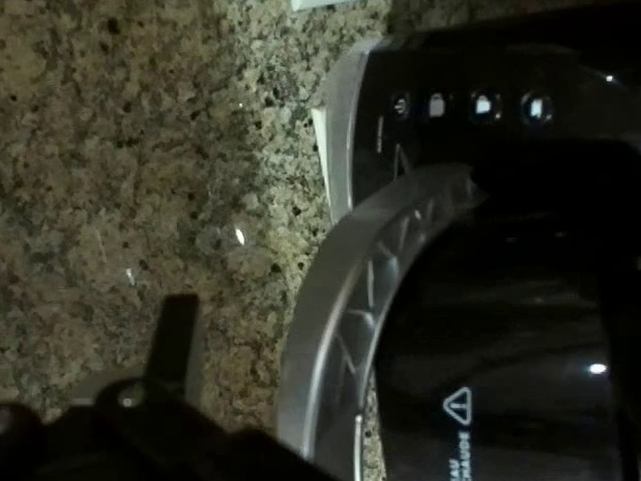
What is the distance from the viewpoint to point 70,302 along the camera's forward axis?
448 mm

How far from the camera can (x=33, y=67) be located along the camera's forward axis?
1.357 feet

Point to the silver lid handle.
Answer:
(315, 340)

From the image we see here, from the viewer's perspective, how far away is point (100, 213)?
17.51 inches

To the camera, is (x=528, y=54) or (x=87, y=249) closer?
(x=528, y=54)

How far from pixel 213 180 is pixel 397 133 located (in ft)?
0.70

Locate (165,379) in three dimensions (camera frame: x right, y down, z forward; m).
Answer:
(-0.026, 0.023, 0.123)

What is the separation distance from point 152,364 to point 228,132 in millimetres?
352

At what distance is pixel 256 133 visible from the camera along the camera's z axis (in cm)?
47.3

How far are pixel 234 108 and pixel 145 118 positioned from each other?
55 millimetres

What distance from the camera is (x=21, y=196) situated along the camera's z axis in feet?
1.39

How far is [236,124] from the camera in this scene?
46.7 centimetres

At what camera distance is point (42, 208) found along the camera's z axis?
0.43 meters

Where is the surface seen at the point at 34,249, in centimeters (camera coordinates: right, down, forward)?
(-16.7, 0.5, 43.3)

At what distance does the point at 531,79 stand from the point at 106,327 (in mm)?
317

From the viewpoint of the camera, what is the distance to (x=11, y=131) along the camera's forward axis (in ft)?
1.36

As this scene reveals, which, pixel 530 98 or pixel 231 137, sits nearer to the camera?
pixel 530 98

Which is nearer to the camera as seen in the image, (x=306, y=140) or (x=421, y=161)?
(x=421, y=161)
